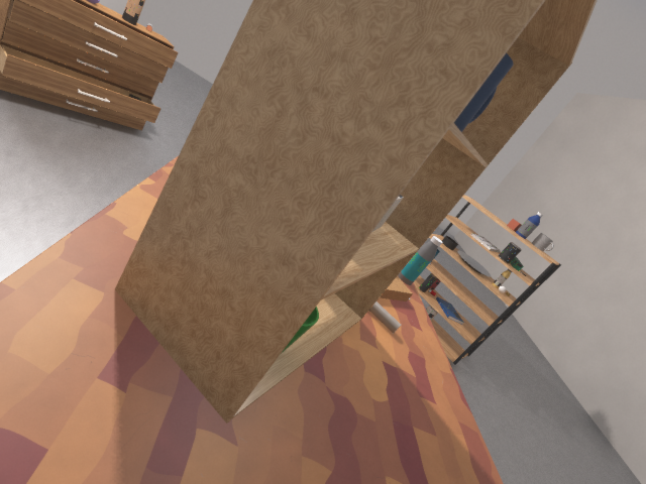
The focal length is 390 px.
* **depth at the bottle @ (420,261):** 107 cm.
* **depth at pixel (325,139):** 33 cm.
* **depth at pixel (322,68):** 33 cm.
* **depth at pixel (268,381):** 49 cm.
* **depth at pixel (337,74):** 32 cm.
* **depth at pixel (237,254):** 39 cm.
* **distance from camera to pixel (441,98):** 29 cm.
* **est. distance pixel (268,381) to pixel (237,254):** 20 cm.
